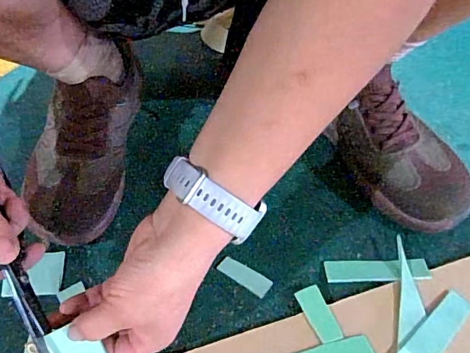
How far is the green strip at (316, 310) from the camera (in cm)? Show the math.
Edge pixels: (304, 288), (333, 342)
Actual size: about 5.2 cm
Apparent size = sqrt((333 - 304)^2 + (342 - 288)^2) = 61 px
Focal length: about 430 px
Depth = focal length * actual size / apparent size = 430 * 5.2 / 61 = 36.7 cm
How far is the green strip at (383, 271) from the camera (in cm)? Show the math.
Edge pixels: (324, 272), (429, 270)
Actual size: about 9.5 cm
Apparent size = sqrt((429 - 324)^2 + (272 - 270)^2) = 105 px
Depth = focal length * actual size / apparent size = 430 * 9.5 / 105 = 38.9 cm
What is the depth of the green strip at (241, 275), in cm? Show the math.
Edge pixels: (221, 260), (268, 291)
Actual size: about 5.2 cm
Apparent size = sqrt((268 - 221)^2 + (291 - 260)^2) = 56 px
Depth = focal length * actual size / apparent size = 430 * 5.2 / 56 = 39.9 cm
